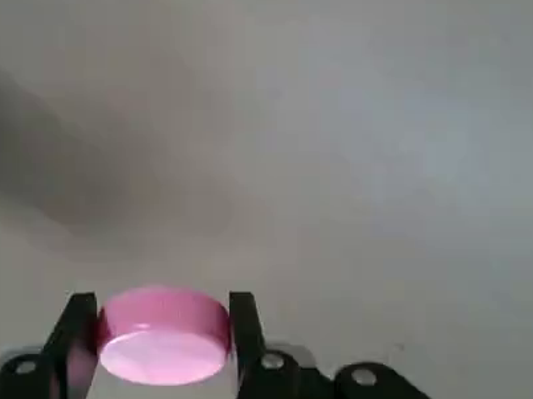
**Range to the pink cap seen at [165, 334], in centimetres?**
13.8 cm

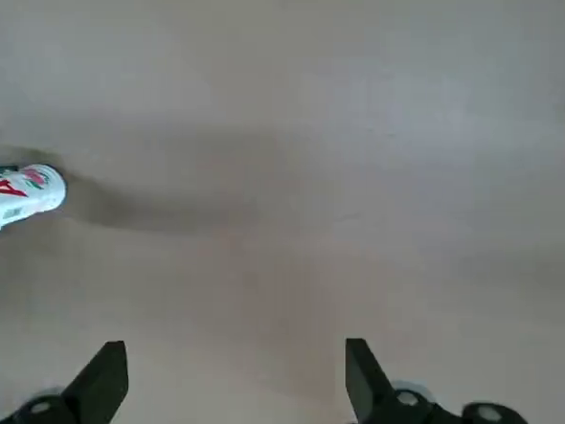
**Range to the bottle seen at [14, 198], in centimetres?**
41.9 cm

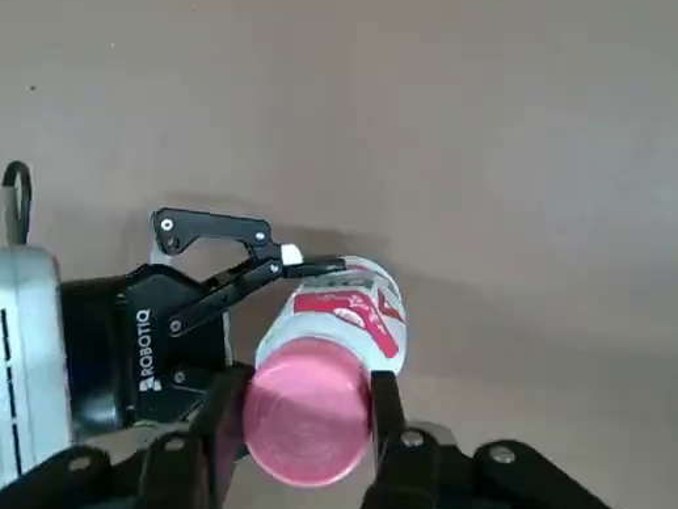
**Range to the pink cap seen at [306, 412], in centimetres?**
13.6 cm

